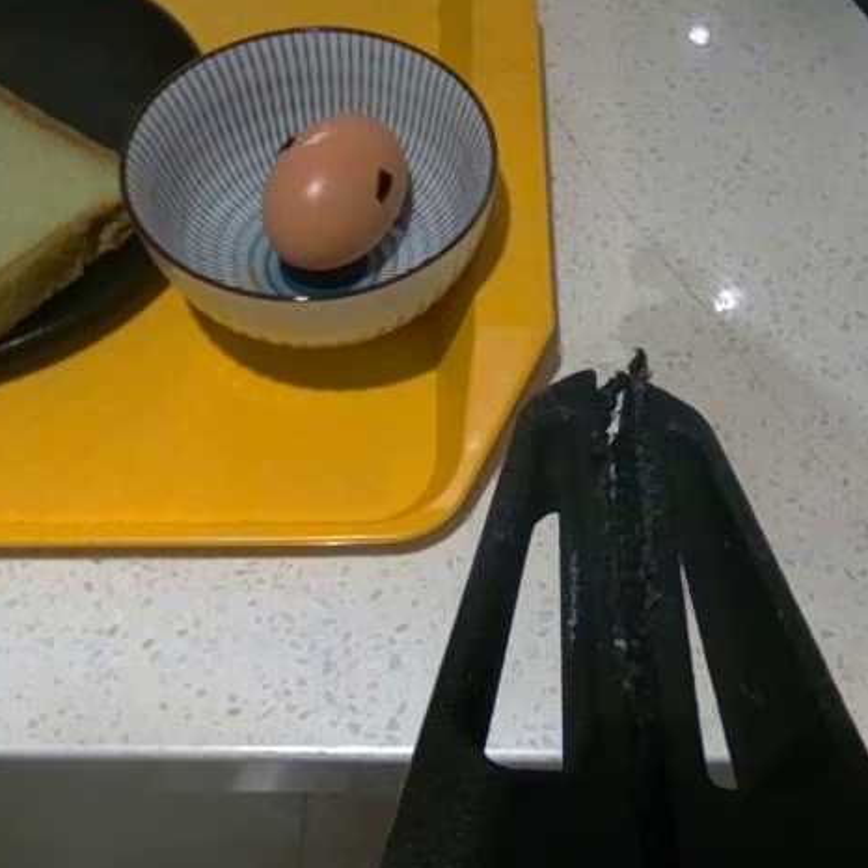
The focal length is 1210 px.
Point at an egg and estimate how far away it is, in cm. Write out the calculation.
Position in the image: (341, 174)
Edge pixels: (267, 233), (403, 153)
Apparent size = sqrt((403 - 267)^2 + (233 - 153)^2) = 158 px
Real size: about 5.0 cm
Distance = focal length * real size / apparent size = 1210 * 5.0 / 158 = 38.3 cm
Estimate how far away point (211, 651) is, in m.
0.347
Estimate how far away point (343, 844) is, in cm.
117.1
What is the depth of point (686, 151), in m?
0.445
